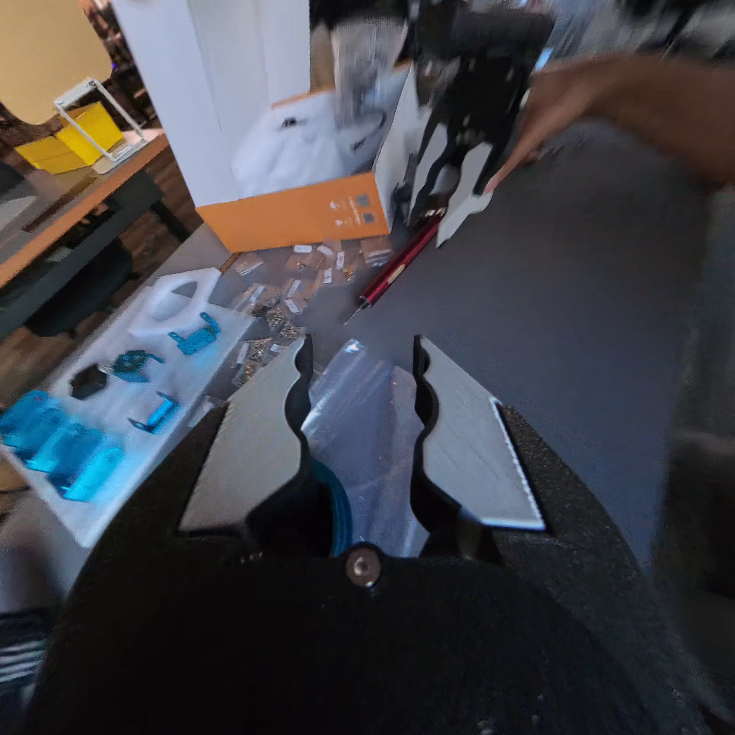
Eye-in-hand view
Operator: does pixel [469, 139] sit closer to the lens than pixel [32, 9] does
Return a boolean.
Robot: true
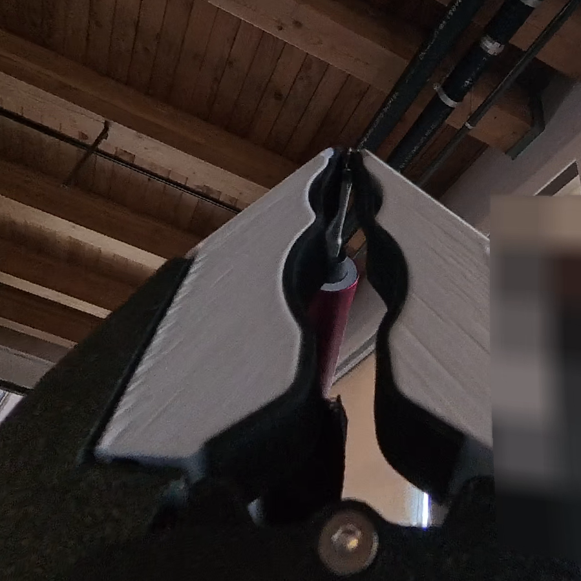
Operator: does pixel [63, 211] sit closer to the lens than pixel [218, 147] does
Return a boolean.
Robot: false
